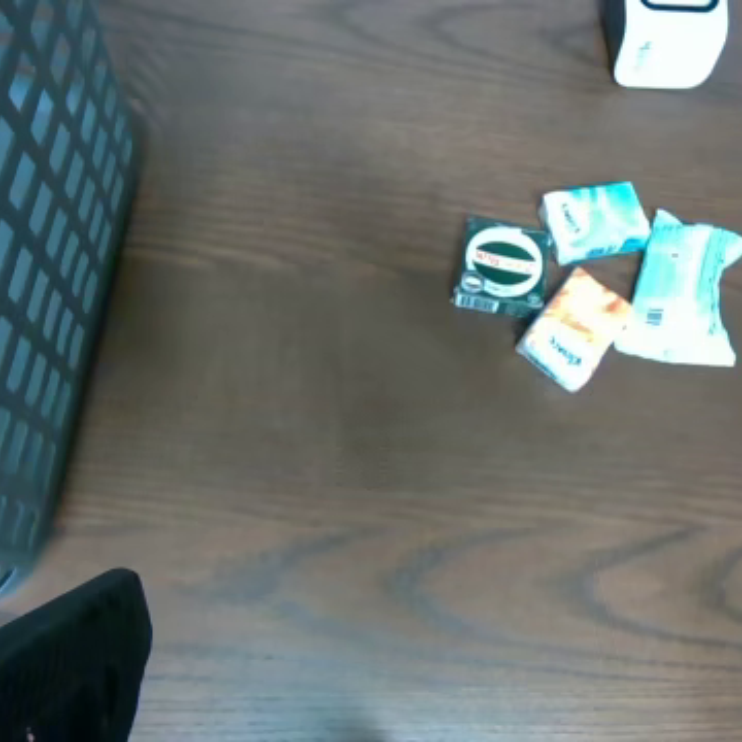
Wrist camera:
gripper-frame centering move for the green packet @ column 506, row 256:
right 2.7cm; down 6.5cm
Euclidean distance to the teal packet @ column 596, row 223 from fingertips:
43.5cm
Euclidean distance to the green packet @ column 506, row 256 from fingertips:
40.5cm
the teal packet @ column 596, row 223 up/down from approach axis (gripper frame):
down 4.7cm
